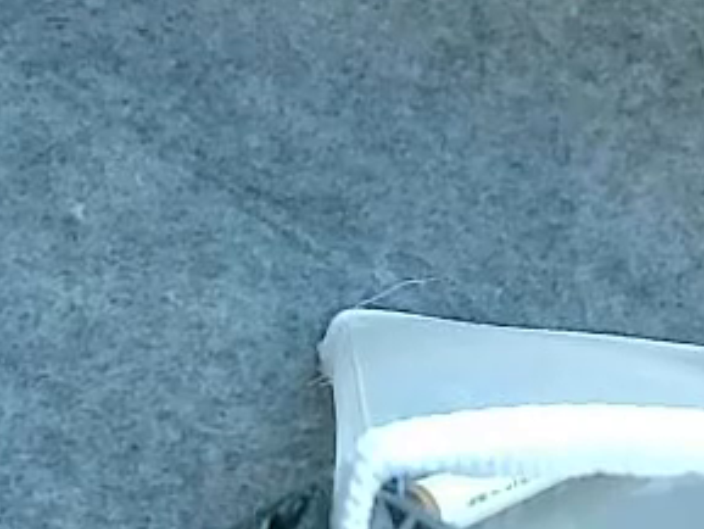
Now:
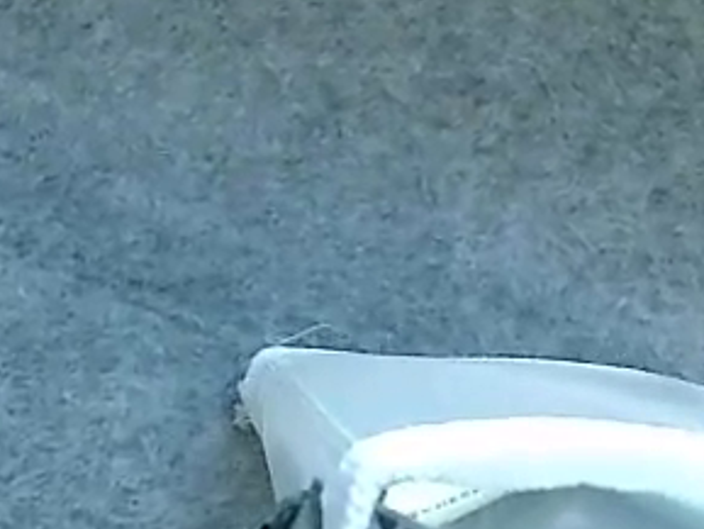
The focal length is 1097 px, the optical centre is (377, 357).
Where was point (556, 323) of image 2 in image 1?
[666, 306]
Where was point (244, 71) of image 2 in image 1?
out of view
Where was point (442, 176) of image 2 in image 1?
[579, 132]
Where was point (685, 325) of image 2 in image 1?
out of view
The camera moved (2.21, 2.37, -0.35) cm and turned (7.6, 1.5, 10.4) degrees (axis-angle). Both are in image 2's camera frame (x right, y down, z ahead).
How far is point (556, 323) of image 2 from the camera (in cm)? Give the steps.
Same point in image 1: (666, 306)
Lens distortion: small
Without the rotation = (666, 306) rotated by (-7.6, -1.5, -10.4) degrees = (635, 402)
Shift in x = 635 - 556 = 79 px
Pixels from centre = 635 - 377 = 258 px
Depth = (focal length * move right - pixels from centre * move ahead) / shift = (1097 * 2.21 - 258 * (-0.35)) / 79 = (2424.37 - (-90.3)) / 79 = 2514.67 / 79 = 31.8 cm
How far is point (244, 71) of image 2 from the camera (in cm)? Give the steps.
Same point in image 1: out of view, so can't triangulate
Estimated depth: about 34.7 cm
